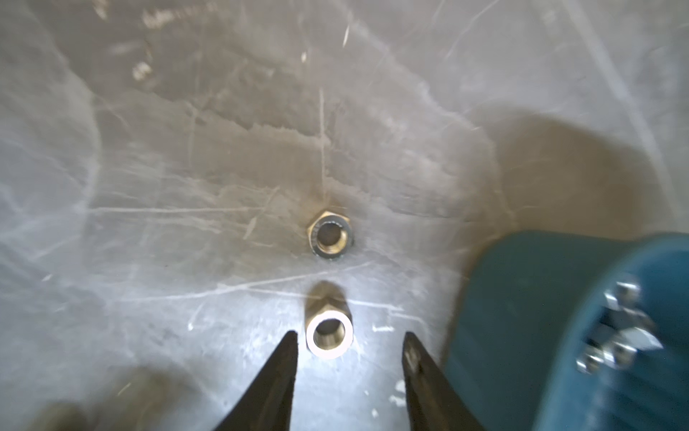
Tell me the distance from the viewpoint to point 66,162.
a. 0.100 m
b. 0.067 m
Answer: a. 0.100 m
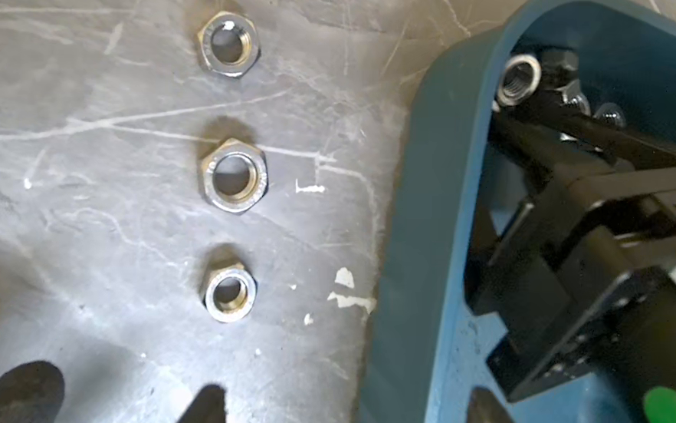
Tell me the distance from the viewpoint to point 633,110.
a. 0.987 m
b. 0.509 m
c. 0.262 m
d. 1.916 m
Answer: c. 0.262 m
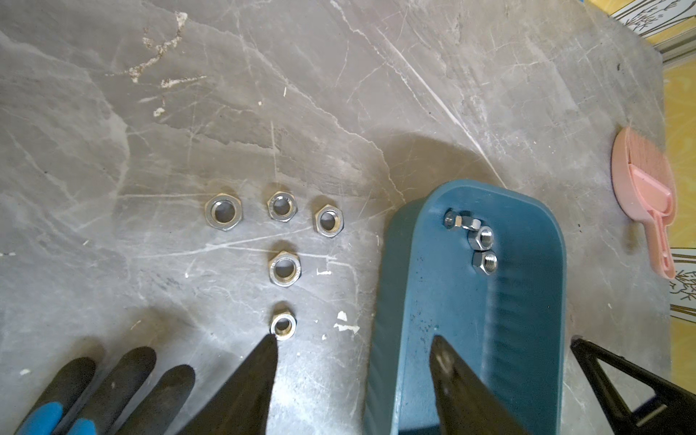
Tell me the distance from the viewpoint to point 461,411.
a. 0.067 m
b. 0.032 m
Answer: a. 0.067 m
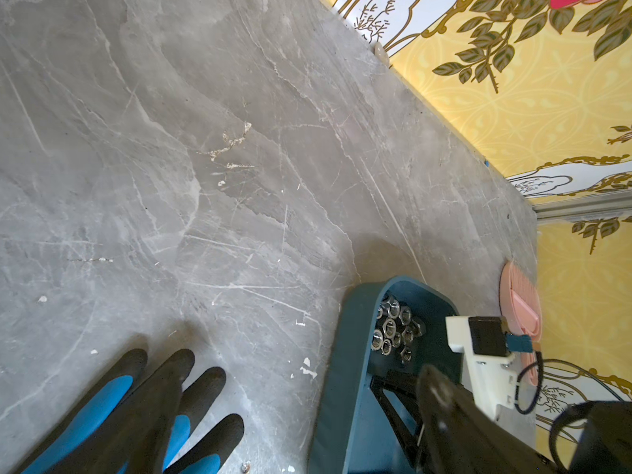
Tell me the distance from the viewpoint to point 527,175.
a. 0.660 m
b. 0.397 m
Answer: a. 0.660 m
